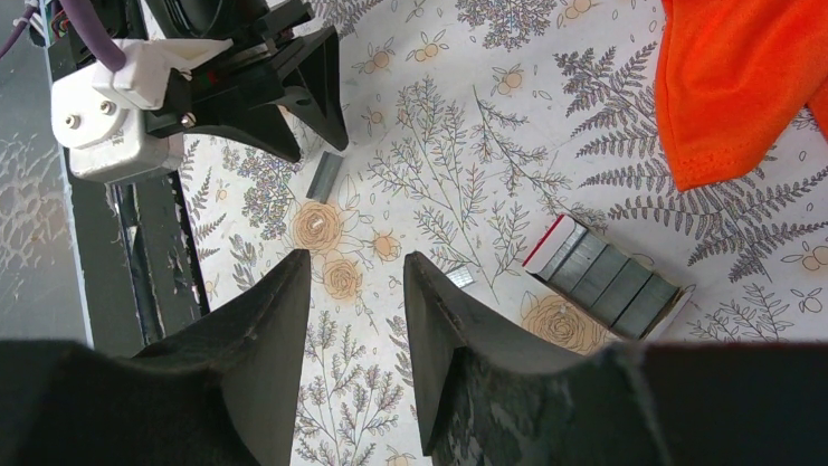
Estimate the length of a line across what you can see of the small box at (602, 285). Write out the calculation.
True size ≈ 3.8 cm
Endpoints: (585, 313), (623, 253)
Size in the image = √((623 − 585)² + (313 − 253)²) = 71 px
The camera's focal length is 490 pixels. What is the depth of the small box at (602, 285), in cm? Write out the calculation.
Depth = focal length × true size ÷ size in the image = 490 × 3.8 ÷ 71 = 26.2 cm
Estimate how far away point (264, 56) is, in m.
0.221
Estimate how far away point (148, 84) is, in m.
0.160
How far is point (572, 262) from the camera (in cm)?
26.9
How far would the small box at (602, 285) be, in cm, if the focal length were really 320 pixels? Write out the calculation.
Depth = focal length × true size ÷ size in the image = 320 × 3.8 ÷ 71 = 17.1 cm
